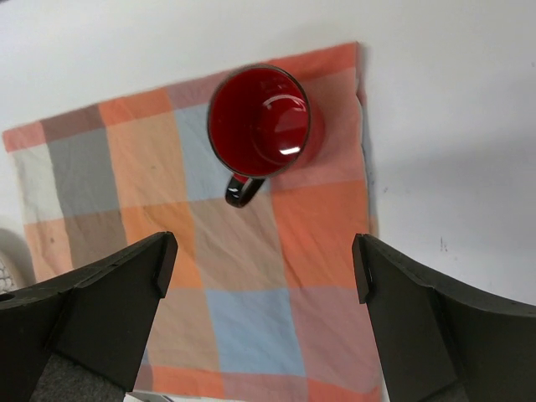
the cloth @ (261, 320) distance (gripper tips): 0.24 m
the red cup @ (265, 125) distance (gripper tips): 0.21 m
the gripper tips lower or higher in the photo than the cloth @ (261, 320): higher
